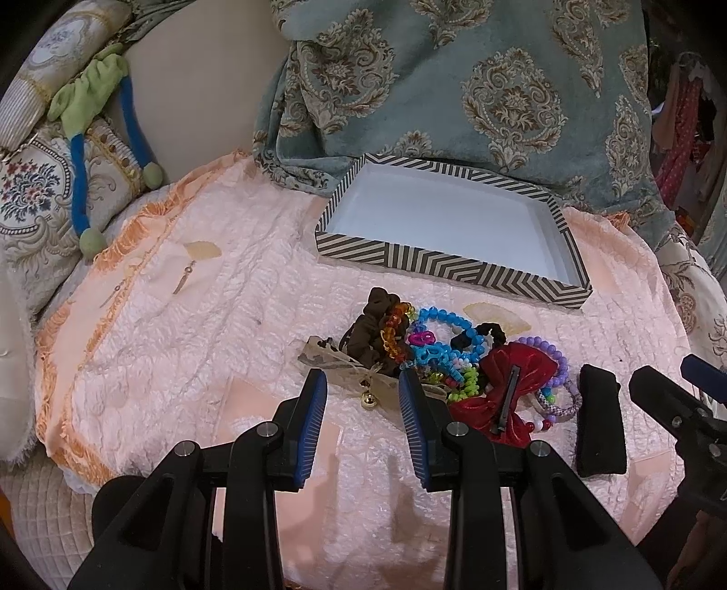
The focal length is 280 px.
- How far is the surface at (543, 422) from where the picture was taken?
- 0.182 metres
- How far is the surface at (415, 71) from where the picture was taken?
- 0.357 metres
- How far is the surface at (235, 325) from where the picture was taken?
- 0.229 metres
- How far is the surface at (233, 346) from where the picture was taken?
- 0.219 metres
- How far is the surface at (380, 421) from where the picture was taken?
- 0.196 metres
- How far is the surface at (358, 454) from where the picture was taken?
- 0.179 metres
